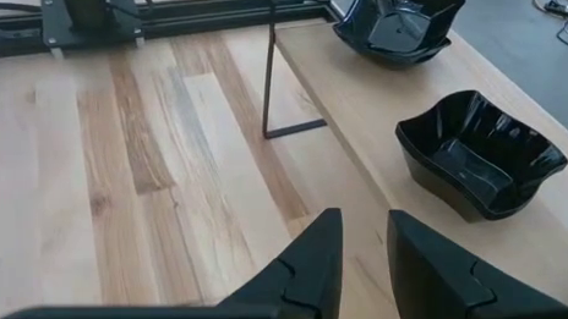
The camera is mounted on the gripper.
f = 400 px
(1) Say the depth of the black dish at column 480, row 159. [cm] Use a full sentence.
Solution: From the viewpoint of this photo, the black dish at column 480, row 159 is 29.8 centimeters away.
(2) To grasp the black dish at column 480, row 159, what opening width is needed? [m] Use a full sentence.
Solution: The physical width of the black dish at column 480, row 159 comes out to 0.089 meters.
